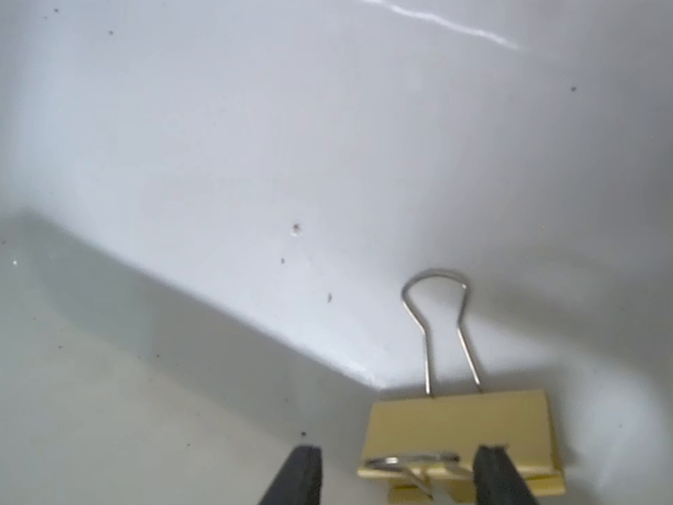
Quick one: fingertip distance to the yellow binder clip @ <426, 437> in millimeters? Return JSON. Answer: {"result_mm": 32}
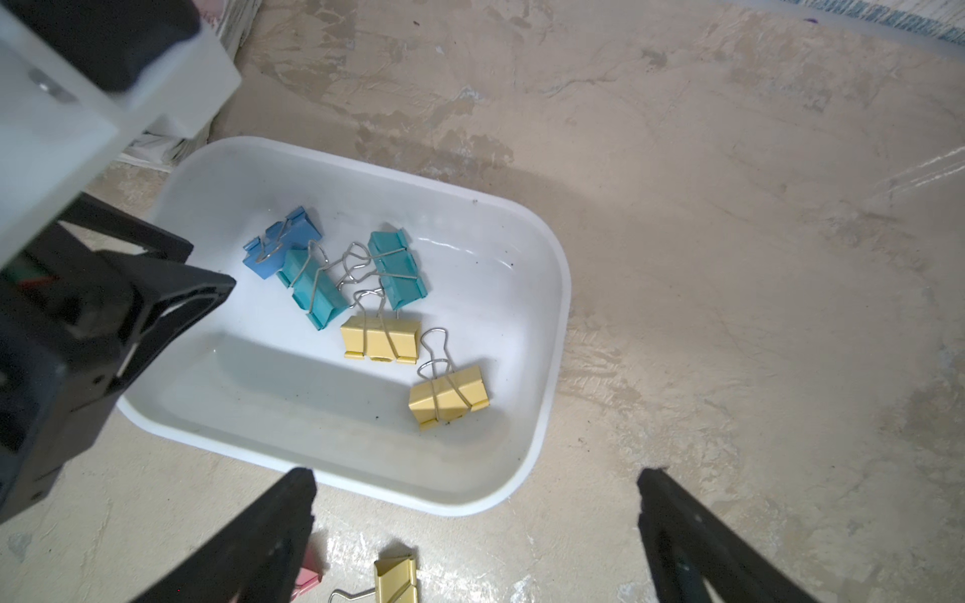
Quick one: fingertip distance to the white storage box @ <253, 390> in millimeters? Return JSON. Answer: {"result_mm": 219}
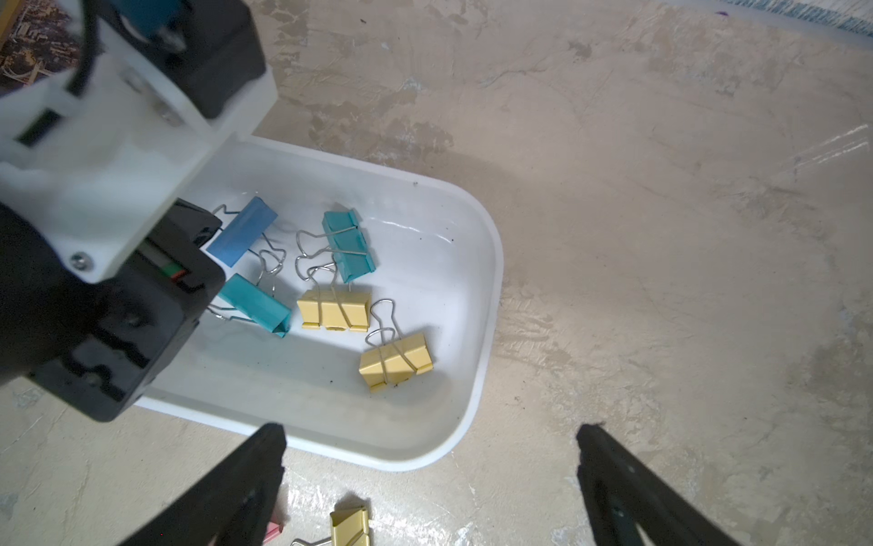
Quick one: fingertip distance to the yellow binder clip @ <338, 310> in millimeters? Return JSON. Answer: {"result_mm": 159}
